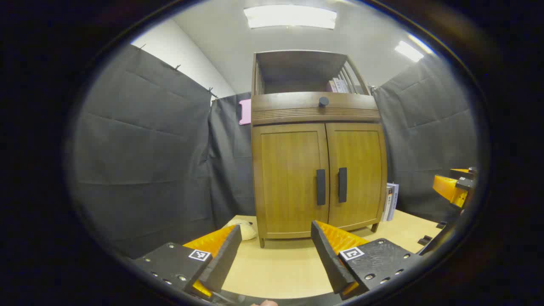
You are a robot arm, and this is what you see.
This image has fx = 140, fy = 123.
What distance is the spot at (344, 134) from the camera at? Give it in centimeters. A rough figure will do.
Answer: 42 cm
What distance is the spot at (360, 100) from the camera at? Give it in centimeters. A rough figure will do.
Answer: 42 cm
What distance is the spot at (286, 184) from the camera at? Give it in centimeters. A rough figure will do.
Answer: 45 cm
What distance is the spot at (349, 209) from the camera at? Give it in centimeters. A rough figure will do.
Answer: 40 cm
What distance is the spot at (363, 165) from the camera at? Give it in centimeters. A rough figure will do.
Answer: 40 cm
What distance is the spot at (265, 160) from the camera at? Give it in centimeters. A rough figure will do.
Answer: 45 cm
